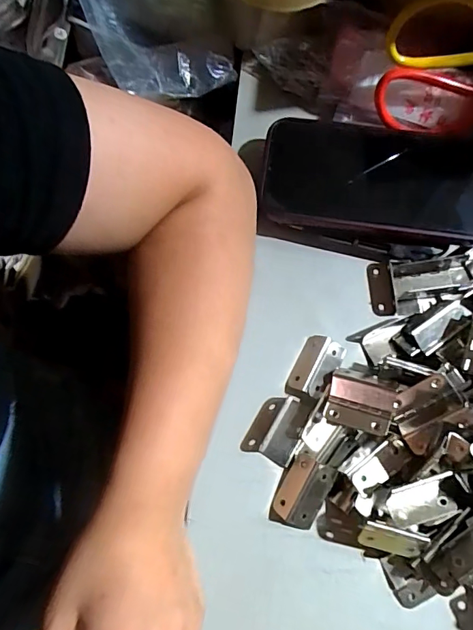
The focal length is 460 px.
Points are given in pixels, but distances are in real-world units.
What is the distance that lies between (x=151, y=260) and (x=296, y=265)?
11.5 centimetres

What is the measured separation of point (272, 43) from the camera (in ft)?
1.161

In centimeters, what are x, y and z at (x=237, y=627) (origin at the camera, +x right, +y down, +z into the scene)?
(0.1, 18.6, 27.3)

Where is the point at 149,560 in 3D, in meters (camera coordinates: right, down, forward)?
(-0.045, 0.127, 0.237)

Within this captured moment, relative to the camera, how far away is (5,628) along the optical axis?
392mm

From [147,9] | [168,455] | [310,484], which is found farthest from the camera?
[147,9]

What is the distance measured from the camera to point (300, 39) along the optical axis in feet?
1.141

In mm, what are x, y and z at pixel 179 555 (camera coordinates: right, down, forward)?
(-31, 133, 254)

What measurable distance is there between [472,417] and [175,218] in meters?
0.209

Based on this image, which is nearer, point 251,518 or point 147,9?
point 251,518

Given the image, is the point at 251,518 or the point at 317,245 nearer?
the point at 251,518

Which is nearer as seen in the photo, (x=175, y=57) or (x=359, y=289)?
(x=359, y=289)

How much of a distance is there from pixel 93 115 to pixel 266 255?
157mm

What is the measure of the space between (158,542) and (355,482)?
0.122 metres

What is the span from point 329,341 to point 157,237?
5.25 inches

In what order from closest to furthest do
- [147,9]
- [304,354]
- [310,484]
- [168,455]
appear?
[168,455] < [310,484] < [304,354] < [147,9]

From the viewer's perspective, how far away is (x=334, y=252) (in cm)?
33.6

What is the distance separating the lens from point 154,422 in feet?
0.842

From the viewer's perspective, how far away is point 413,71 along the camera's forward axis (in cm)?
31.3

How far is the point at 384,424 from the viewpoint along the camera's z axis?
11.33 inches

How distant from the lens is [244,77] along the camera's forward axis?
375 millimetres

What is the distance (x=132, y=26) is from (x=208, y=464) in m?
0.341

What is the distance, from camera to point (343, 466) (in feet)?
0.945
